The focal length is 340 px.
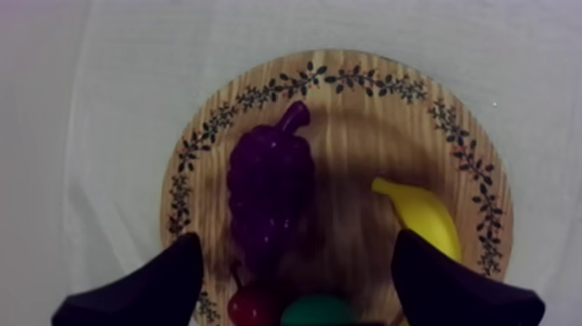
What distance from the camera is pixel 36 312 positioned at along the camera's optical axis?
0.340 meters

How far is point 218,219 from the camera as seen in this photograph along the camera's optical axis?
12.34 inches

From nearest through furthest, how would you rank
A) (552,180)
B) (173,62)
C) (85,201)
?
(552,180)
(173,62)
(85,201)

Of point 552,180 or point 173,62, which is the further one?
point 173,62

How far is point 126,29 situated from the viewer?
0.342 m

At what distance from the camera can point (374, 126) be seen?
10.64 inches

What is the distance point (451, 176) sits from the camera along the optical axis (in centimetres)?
25.2

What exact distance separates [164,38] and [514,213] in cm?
38.8

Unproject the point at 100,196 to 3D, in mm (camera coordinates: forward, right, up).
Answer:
(368, -238, -38)

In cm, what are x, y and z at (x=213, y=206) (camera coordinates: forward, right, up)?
(31.4, -7.4, -3.9)

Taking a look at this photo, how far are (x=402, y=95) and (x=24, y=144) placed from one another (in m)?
0.420

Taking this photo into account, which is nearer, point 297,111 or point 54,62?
point 297,111

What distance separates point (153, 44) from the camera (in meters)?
0.332

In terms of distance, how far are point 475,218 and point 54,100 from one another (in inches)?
19.32

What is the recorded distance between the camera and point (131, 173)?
35.0 cm

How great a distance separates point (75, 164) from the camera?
37.7 cm

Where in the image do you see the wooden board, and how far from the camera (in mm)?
(363, 113), 271 mm

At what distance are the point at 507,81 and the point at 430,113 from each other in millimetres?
81
